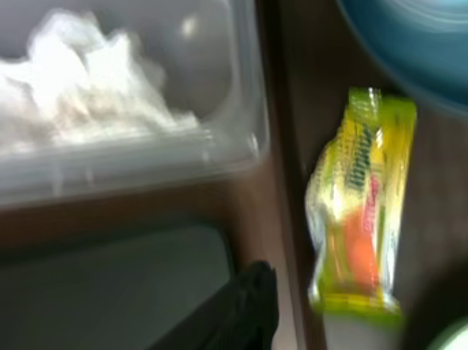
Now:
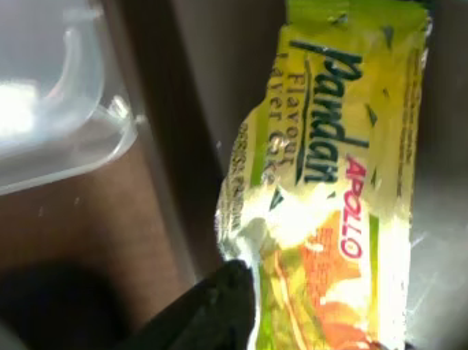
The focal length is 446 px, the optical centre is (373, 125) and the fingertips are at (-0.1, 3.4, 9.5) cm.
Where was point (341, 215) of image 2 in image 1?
[364, 208]
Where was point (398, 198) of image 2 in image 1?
[396, 197]
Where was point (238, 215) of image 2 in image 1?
[315, 198]
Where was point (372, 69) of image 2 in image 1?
[388, 133]
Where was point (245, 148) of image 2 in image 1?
[324, 164]
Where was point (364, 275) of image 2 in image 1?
[374, 242]
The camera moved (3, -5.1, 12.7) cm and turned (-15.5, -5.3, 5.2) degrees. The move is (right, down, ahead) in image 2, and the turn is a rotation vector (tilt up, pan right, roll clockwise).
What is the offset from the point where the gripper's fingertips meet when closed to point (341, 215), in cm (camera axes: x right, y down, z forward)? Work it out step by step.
Match in image 1: (364, 208)
Lens distortion: small
Corrected for the turn = (364, 208) rotated by (15.5, 5.3, -5.2) degrees = (407, 85)
Disparity in y = 85 - 215 = -130 px
Pixels from centre = 85 - 125 = -40 px
Depth = (focal length · move down - pixels from centre · move ahead) / disparity = (446 · (-5.1) - (-40) · 12.7) / (-130) = (-2274.6 - (-508)) / (-130) = -1766.6 / (-130) = 13.6 cm
Right of the camera = (x - centre x) · depth / focal length = (341 - 373) · 13.6 / 446 = -1.0 cm
Down from the camera = (y - centre y) · depth / focal length = (215 - 125) · 13.6 / 446 = 2.7 cm
From the fingertips = (right, down, depth) - fingertips = (-1.0, 2.7, 13.6) - (-0.1, 3.4, 9.5) = (-0.9, -0.7, 4.1) cm
If I closed now, would that point be between the fingertips? no
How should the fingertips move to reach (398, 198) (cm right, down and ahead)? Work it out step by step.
Match in image 1: (396, 197)
Lens distortion: small
Corrected for the turn = (396, 197) rotated by (15.5, 5.3, -5.2) degrees = (439, 71)
Disparity in y = 71 - 198 = -127 px
Pixels from centre = 71 - 125 = -54 px
Depth = (focal length · move down - pixels from centre · move ahead) / disparity = (446 · (-5.1) - (-54) · 12.7) / (-127) = (-2274.6 - (-685.8)) / (-127) = -1588.8 / (-127) = 12.5 cm
Right of the camera = (x - centre x) · depth / focal length = (398 - 373) · 12.5 / 446 = 0.7 cm
Down from the camera = (y - centre y) · depth / focal length = (198 - 125) · 12.5 / 446 = 2.0 cm
From the fingertips = (right, down, depth) - fingertips = (0.7, 2.0, 12.5) - (-0.1, 3.4, 9.5) = (0.8, -1.4, 3.0) cm
If I closed now, would that point be between the fingertips? no
